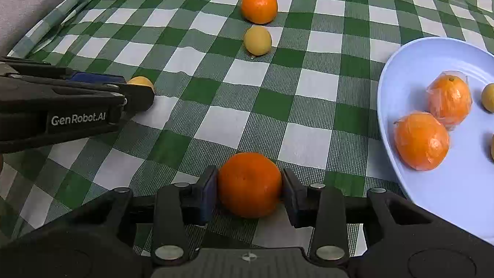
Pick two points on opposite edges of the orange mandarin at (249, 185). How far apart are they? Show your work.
Real span ≈ 3.4 cm
Edge pixels: (249, 152), (249, 218)
Span in the image = 218 - 152 = 66 px
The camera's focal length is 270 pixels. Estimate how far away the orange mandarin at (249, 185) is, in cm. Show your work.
Depth = focal length · real span / span in the image = 270 · 3.4 / 66 = 13.9 cm
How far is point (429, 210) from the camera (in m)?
0.14
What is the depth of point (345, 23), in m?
0.26
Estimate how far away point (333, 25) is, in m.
0.26
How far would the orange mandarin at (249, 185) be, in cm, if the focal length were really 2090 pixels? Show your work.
Depth = focal length · real span / span in the image = 2090 · 3.4 / 66 = 107.7 cm
